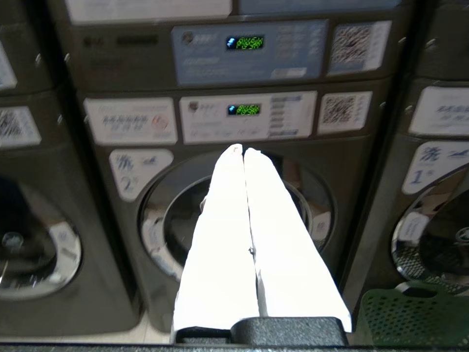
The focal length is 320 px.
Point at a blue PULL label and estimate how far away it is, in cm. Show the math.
Position in the image: (243, 53)
Endpoints: (174, 56), (323, 49)
Size in the image = sqrt((323 - 174)**2 + (56 - 49)**2) = 149 px
True size ~ 28.0 cm
Depth = focal length * true size / size in the image = 320 * 28.0 / 149 = 60.1 cm
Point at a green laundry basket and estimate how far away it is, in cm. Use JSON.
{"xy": [442, 320], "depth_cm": 105.2}
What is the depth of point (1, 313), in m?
1.147
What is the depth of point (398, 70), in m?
0.670
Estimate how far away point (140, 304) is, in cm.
127.2
